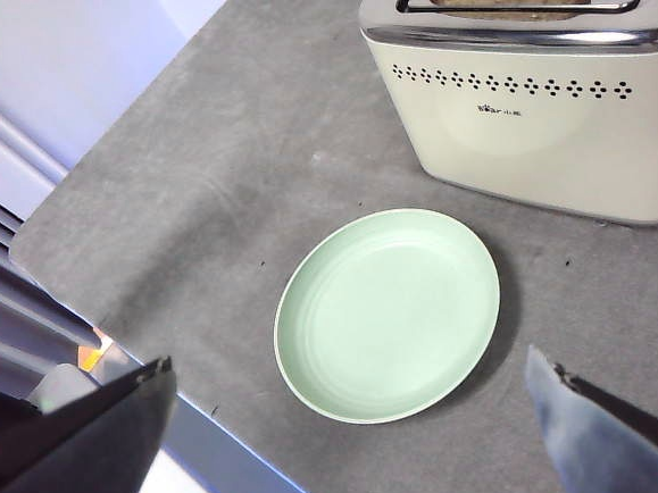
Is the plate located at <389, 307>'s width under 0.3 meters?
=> yep
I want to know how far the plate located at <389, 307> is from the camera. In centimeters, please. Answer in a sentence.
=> The depth of the plate located at <389, 307> is 44.0 centimeters.
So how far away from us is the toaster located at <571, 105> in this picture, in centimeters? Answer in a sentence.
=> The camera is separated from the toaster located at <571, 105> by 31.6 centimeters.
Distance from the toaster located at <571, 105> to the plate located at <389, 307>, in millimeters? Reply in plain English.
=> Straight-line distance, the plate located at <389, 307> to the toaster located at <571, 105>: 210 millimeters.
